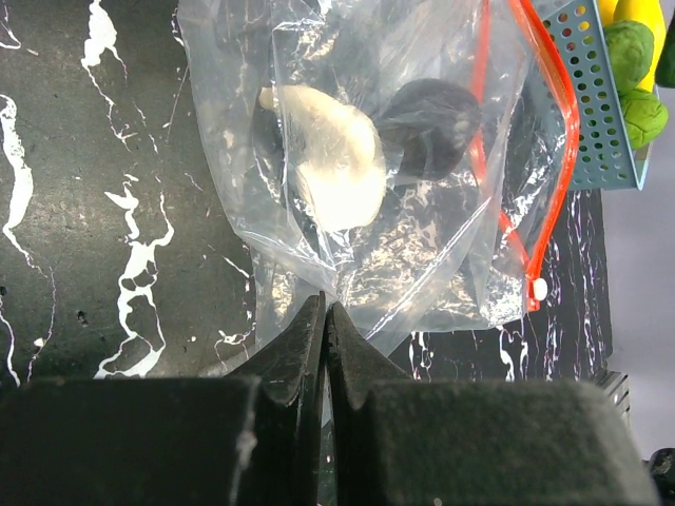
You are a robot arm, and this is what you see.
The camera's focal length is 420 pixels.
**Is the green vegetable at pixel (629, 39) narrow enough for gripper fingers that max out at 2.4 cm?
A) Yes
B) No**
B)

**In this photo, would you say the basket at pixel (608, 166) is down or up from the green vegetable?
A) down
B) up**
A)

